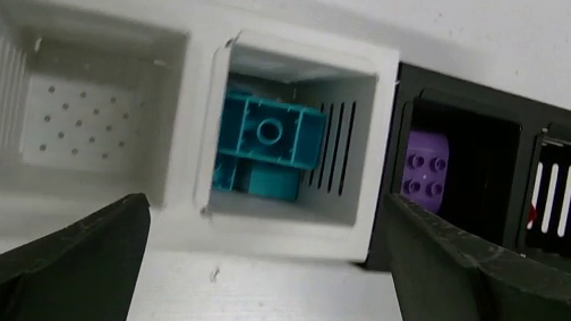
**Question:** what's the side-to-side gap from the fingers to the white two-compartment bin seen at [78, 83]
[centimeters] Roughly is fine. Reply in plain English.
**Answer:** The horizontal offset in the image from the tool tip to the white two-compartment bin seen at [78, 83] is 11 centimeters left.

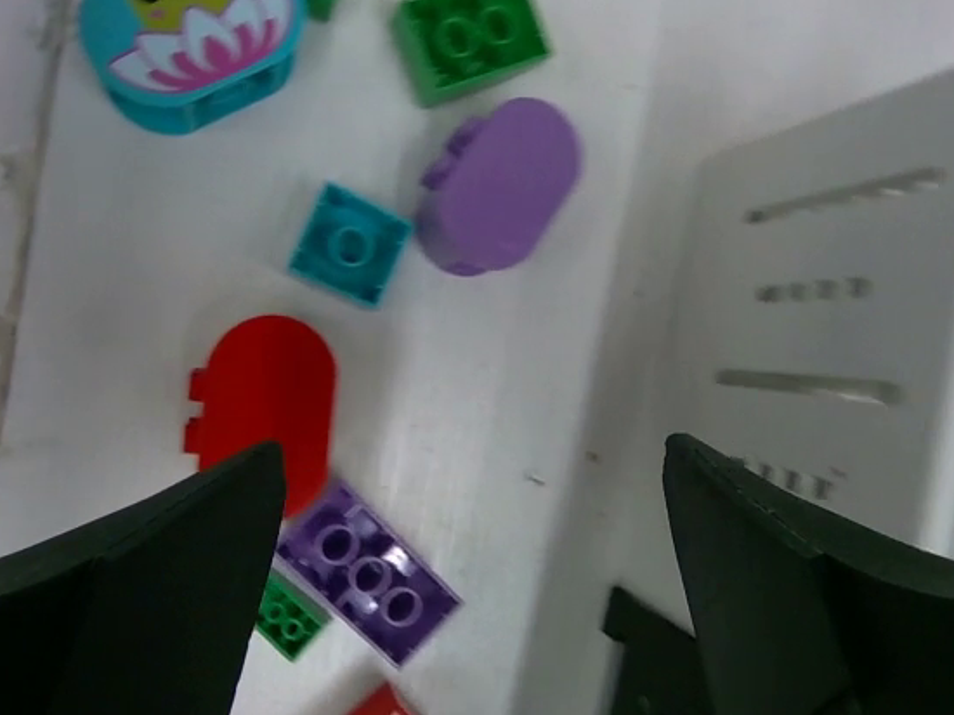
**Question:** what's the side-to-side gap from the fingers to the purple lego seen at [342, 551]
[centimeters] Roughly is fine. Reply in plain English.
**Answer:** The horizontal offset in the image from the tool tip to the purple lego seen at [342, 551] is 5 centimeters left.

